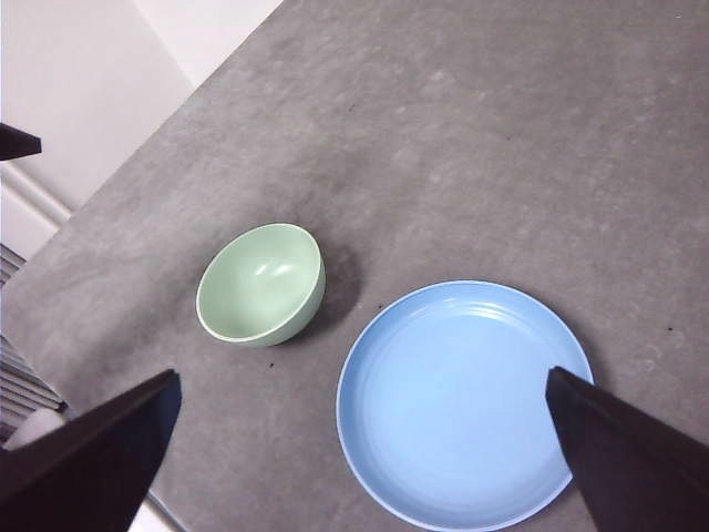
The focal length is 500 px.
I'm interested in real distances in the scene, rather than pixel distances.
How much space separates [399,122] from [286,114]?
187 mm

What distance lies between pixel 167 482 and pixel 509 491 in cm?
30.1

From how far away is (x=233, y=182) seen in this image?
680 millimetres

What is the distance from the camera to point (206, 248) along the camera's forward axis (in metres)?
0.624

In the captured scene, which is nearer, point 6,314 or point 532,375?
point 532,375

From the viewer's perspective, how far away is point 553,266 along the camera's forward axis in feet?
1.474

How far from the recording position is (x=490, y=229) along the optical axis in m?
0.493

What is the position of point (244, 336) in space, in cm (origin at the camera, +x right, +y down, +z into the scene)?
(-11.8, 7.1, 49.6)

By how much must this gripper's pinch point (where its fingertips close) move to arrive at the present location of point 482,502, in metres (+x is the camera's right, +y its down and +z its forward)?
(0.084, 0.140, 0.234)

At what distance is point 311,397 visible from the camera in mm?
455

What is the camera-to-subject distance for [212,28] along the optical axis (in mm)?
1052

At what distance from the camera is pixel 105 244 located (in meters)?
0.696

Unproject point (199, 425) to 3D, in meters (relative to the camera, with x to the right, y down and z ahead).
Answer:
(-0.156, 0.153, 0.479)

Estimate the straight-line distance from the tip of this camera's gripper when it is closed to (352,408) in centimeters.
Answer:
30.9

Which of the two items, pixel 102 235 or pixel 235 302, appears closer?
pixel 235 302

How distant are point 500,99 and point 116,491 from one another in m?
0.590

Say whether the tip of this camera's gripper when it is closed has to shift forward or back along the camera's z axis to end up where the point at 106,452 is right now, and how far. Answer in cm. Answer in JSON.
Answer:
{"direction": "back", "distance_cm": 3.0}

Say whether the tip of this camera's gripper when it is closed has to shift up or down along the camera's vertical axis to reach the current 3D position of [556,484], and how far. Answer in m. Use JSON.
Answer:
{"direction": "down", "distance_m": 0.119}

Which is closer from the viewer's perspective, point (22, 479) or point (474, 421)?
point (22, 479)

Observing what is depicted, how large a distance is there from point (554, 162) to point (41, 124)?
1.028 m

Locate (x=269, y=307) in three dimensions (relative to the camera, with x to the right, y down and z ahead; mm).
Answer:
(-99, 46, 529)

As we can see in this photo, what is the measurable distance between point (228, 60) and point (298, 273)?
538mm

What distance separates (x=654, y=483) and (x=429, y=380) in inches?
13.48

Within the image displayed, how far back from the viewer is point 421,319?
449 millimetres

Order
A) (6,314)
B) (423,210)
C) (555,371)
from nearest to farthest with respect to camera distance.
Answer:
1. (555,371)
2. (423,210)
3. (6,314)

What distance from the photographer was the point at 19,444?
0.541 meters

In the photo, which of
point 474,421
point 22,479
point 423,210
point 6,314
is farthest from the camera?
point 6,314
